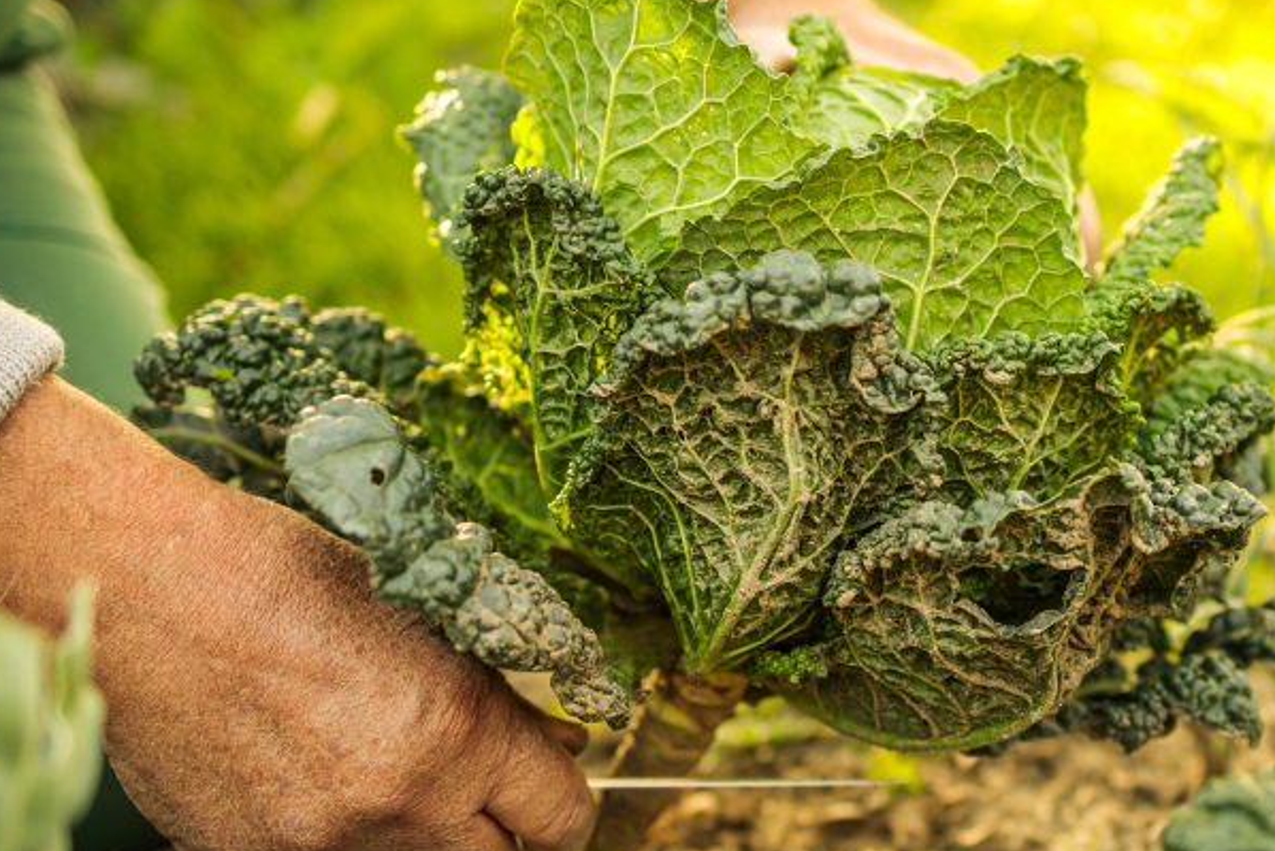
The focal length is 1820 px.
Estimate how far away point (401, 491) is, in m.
0.474
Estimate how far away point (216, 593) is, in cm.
49.8
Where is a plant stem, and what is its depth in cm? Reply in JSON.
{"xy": [651, 756], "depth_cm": 58.0}
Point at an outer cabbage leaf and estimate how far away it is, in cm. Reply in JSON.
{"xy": [1003, 604], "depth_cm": 51.4}
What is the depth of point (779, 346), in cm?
47.3
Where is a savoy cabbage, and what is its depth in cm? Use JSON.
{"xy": [779, 389], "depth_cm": 48.0}
